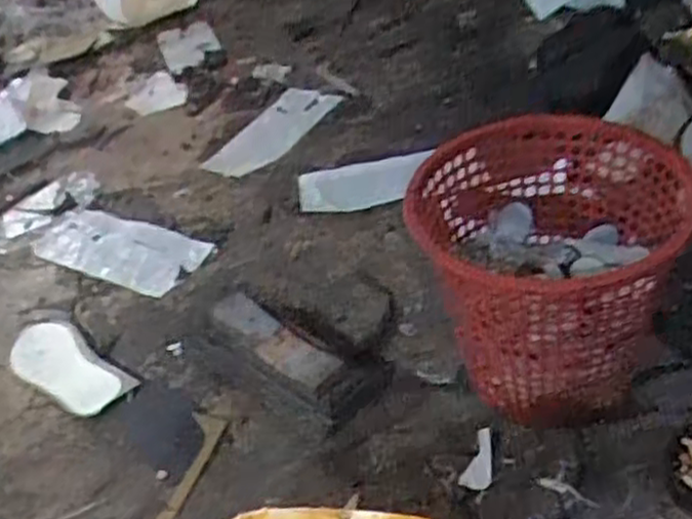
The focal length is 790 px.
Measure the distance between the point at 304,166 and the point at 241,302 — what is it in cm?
40.7

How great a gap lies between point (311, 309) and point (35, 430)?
1.172 feet

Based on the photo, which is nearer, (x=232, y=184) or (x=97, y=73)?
(x=232, y=184)

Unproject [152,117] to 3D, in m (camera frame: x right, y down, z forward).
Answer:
(-0.378, -0.277, 1.537)

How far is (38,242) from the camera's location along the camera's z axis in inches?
48.40

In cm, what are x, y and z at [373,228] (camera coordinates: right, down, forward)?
(4.0, -4.5, 112.8)

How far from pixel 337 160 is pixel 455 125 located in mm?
316

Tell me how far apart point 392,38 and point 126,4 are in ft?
2.563

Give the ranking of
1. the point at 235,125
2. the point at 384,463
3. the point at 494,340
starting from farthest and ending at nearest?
the point at 235,125 → the point at 384,463 → the point at 494,340

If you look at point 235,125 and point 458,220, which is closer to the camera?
point 458,220

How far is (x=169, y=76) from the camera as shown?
1.642m

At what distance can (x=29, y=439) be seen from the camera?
0.918 m

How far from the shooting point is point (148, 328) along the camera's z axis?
3.388ft

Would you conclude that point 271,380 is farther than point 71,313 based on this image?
No

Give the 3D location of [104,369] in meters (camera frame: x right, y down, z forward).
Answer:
(-0.299, 0.136, 0.976)

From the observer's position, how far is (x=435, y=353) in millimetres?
915

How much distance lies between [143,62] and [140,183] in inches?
21.67

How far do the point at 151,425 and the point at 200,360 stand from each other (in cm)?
9.1

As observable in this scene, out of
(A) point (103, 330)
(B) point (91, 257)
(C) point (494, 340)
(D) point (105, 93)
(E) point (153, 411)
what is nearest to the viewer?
(C) point (494, 340)

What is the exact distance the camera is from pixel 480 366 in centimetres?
77.8

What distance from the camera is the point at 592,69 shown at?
143.7 centimetres

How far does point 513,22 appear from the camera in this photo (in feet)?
4.933

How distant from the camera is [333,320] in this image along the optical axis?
3.216ft
